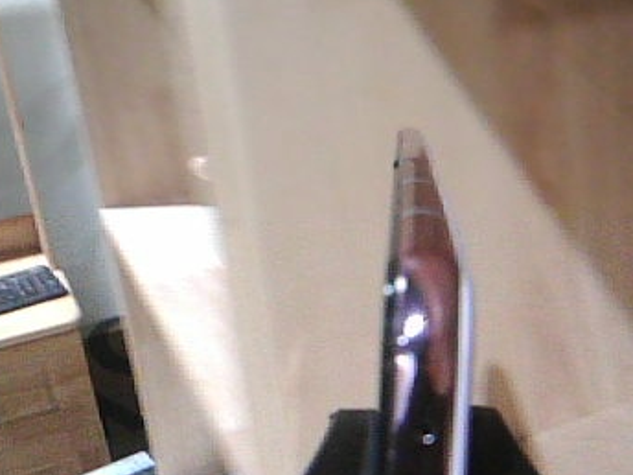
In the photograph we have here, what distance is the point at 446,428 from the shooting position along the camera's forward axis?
0.303 ft

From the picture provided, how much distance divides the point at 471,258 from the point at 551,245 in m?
0.04

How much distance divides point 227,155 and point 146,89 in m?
0.53

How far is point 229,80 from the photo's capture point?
314 mm

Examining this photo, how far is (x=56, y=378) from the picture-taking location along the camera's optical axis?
5.833 ft

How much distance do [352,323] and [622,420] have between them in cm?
15.5

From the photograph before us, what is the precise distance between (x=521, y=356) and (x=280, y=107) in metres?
0.16

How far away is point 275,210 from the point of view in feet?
1.09

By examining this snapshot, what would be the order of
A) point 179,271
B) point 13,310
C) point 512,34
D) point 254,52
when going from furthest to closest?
point 13,310 → point 179,271 → point 512,34 → point 254,52

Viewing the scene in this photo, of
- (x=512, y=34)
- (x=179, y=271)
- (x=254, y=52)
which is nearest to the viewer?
(x=254, y=52)

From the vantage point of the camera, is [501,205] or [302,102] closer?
[302,102]

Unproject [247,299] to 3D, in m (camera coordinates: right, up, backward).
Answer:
(-0.026, -0.024, -0.355)

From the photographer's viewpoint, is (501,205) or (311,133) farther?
(501,205)

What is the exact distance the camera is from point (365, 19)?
32.8cm

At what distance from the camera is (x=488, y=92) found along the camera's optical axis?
14.04 inches

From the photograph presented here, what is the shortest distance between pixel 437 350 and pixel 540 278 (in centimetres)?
30.7

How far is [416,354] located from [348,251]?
254 millimetres

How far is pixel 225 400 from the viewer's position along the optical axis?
504 mm

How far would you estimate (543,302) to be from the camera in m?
0.39

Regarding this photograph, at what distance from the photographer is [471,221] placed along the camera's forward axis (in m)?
0.37

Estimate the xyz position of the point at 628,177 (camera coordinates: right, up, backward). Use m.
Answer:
(0.139, 0.027, -0.396)

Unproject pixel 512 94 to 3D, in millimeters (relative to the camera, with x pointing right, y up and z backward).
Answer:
(79, 58, -362)
